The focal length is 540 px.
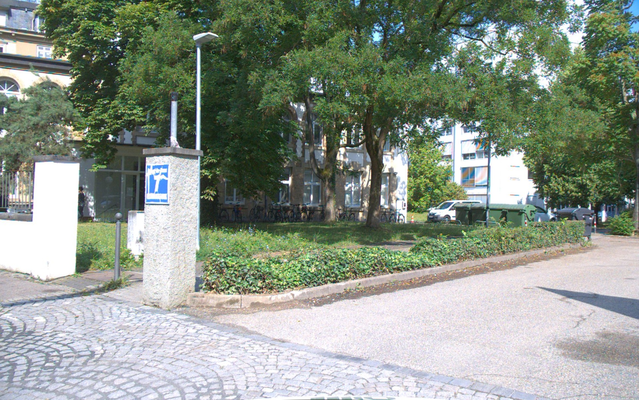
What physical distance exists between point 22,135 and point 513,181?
5131 cm

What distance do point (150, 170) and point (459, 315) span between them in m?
24.8

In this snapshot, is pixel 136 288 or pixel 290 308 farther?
pixel 136 288

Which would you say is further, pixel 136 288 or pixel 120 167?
pixel 120 167

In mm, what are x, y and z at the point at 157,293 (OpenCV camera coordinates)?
(-2272, 1243, 7296)

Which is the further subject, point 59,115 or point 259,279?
point 59,115

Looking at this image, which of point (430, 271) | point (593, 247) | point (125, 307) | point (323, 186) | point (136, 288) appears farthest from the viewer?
point (323, 186)

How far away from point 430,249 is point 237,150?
828 centimetres

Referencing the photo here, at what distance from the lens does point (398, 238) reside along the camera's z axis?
18.0 metres

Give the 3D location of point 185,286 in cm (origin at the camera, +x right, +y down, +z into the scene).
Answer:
(-186, 114, 715)

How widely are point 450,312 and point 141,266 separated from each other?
5.68m

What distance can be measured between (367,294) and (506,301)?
2.09 meters

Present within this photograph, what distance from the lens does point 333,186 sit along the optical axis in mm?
28193

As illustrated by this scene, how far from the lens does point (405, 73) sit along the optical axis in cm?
1359

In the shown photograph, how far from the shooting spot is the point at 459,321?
655 cm

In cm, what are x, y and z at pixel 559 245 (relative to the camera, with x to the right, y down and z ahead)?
(802, 158, 1832)

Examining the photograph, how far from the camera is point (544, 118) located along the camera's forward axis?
16.2 meters

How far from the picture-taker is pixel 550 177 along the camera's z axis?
43.8 m

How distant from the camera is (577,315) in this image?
7.33 metres

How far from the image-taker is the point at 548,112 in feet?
53.4

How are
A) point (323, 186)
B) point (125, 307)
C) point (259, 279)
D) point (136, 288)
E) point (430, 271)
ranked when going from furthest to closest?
point (323, 186), point (430, 271), point (136, 288), point (259, 279), point (125, 307)

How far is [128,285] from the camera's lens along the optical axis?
8144 millimetres

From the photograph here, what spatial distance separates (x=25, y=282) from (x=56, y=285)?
56cm
